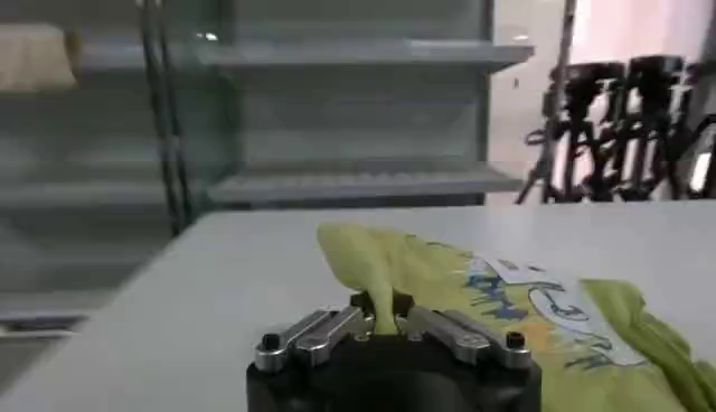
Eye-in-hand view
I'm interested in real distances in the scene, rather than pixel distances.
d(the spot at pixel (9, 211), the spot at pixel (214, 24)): 3.4 ft
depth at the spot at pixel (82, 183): 3.7 ft
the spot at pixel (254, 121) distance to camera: 4.4 ft
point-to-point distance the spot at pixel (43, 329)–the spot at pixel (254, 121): 2.9 ft
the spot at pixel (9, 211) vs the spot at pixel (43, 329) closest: the spot at pixel (43, 329)
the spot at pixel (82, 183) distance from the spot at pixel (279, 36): 2.6 ft
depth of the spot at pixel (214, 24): 3.9 ft
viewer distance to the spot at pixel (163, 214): 4.5 ft
